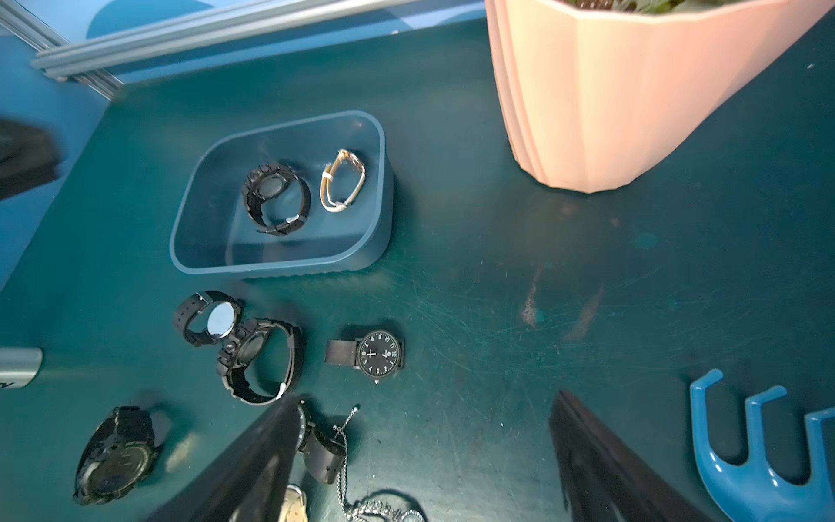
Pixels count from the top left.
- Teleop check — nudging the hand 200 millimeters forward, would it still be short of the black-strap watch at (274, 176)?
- yes
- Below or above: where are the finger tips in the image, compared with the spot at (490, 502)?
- above
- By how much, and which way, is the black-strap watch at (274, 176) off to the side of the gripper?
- left: 17.5 centimeters
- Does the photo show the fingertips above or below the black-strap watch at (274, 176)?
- below
